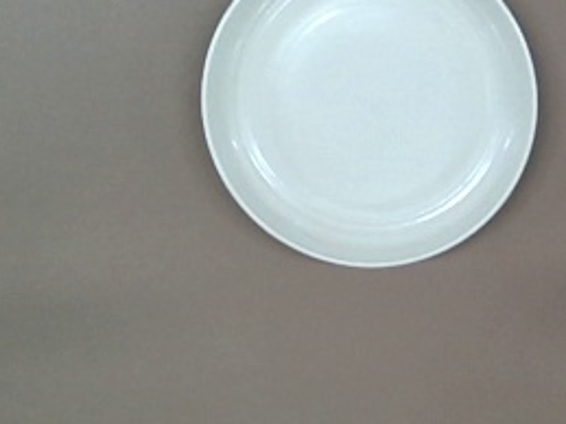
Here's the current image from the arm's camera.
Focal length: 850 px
Would you say the beige plate at x=368, y=99 lies more than 110 cm from where the camera is? Write 1 for yes and 0 for no.
Answer: 0
Guess how far the spot at pixel x=68, y=366 is from the lens. Roughly is fine.
Answer: Around 60 cm
How much distance separates the camera from the spot at pixel x=328, y=411? Roughly is fine.
Answer: Around 58 cm
What's the z-distance of the spot at pixel x=123, y=324 from the camera? Roughly is fine.
Answer: Around 59 cm
What distance is the spot at pixel x=420, y=5 from the camera at? Roughly is fine.
Answer: Around 50 cm
The spot at pixel x=409, y=149 closer than 21 cm to the lens? Write 1 for yes and 0 for no.
Answer: 0
